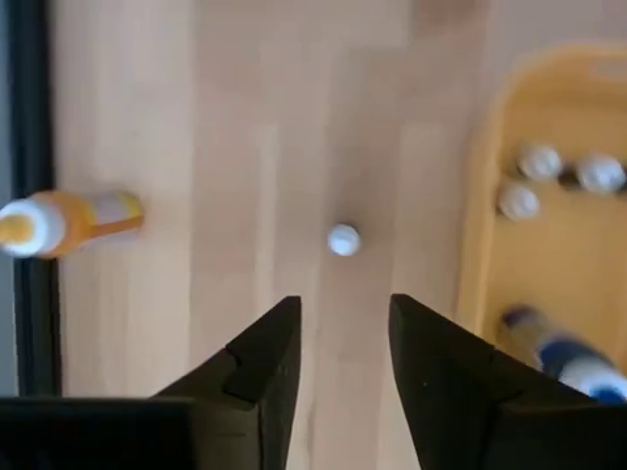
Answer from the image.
- the spot at column 333, row 353 depth beyond the spot at column 447, row 391: 9 inches
- straight-line distance the spot at column 41, row 295 to the spot at column 626, row 282: 16 inches
- closer to camera (the spot at column 490, row 362 vs the spot at column 41, row 295): the spot at column 490, row 362
- viewer distance to the spot at column 567, row 103: 10 inches
- measured depth of the spot at column 421, row 436: 3 inches
